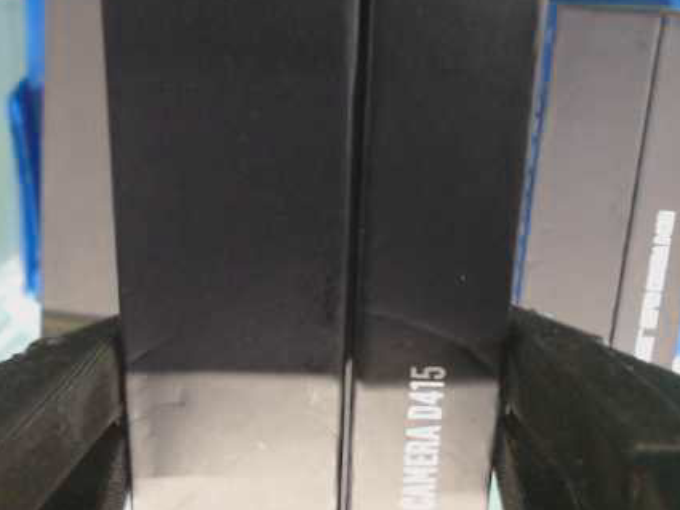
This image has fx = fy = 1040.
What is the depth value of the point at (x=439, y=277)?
13.6 cm.
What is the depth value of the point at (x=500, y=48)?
12.4 cm.
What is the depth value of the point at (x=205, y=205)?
13.2 cm.
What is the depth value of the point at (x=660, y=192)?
32.7 cm.
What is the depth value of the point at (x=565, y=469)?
11.4 cm.
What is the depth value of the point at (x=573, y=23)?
31.2 cm.
